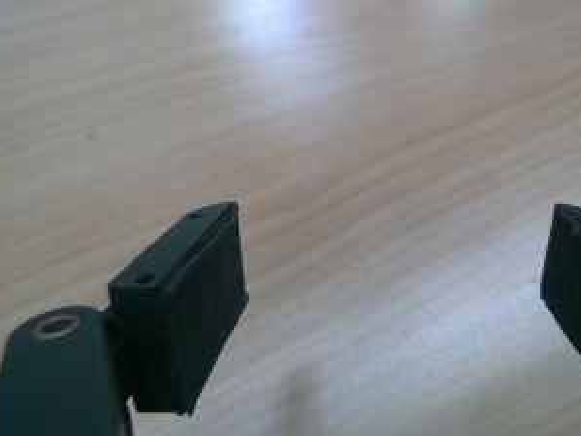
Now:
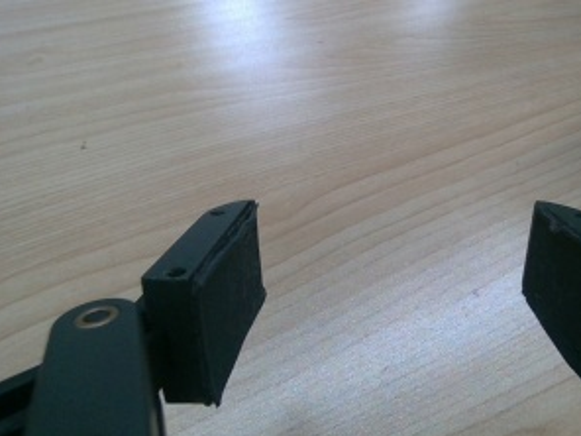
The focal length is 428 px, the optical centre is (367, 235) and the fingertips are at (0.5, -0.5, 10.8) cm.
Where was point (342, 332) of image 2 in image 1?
[377, 332]
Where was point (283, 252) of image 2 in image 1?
[306, 241]
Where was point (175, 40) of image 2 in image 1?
[187, 18]
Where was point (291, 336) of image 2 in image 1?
[317, 337]
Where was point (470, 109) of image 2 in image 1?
[513, 68]
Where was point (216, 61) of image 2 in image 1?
[230, 36]
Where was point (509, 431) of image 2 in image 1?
out of view
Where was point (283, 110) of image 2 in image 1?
[303, 84]
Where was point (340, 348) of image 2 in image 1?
[376, 350]
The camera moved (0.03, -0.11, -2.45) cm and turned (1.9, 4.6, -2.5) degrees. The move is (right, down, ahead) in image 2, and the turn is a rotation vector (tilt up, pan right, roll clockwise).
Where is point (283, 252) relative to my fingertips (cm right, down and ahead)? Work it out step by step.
In image 1: (306, 241)
Lens distortion: small
Corrected for the turn = (306, 241) rotated by (-1.9, -4.6, 2.5) degrees = (270, 252)
Parallax in x = 270 - 283 = -13 px
Pixels from centre = 270 - 367 = -97 px
Depth = (focal length * move right - pixels from centre * move ahead) / parallax = (428 * 0.03 - (-97) * (-2.45)) / (-13) = (12.84 - 237.65) / (-13) = -224.81 / (-13) = 17.3 cm
Right of the camera = (x - centre x) * depth / focal length = (283 - 367) * 17.3 / 428 = -3.4 cm
Down from the camera = (y - centre y) * depth / focal length = (252 - 235) * 17.3 / 428 = 0.7 cm
From the fingertips = (right, down, depth) - fingertips = (-3.4, 0.7, 17.3) - (0.5, -0.5, 10.8) = (-3.9, 1.2, 6.5) cm
Between the fingers? no
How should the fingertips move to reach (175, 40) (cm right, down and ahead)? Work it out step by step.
In image 1: (187, 18)
Lens distortion: small
Corrected for the turn = (187, 18) rotated by (-1.9, -4.6, 2.5) degrees = (158, 19)
Parallax in y = 19 - 40 = -21 px
Pixels from centre = 19 - 235 = -216 px
Depth = (focal length * move down - pixels from centre * move ahead) / parallax = (428 * (-0.11) - (-216) * (-2.45)) / (-21) = (-47.08 - 529.2) / (-21) = -576.28 / (-21) = 27.4 cm
Right of the camera ≈ -12.4 cm
Down from the camera ≈ -12.7 cm
From the fingertips = (right, down, depth) - fingertips = (-12.4, -12.7, 27.4) - (0.5, -0.5, 10.8) = (-12.9, -12.2, 16.6) cm
Between the fingers? no
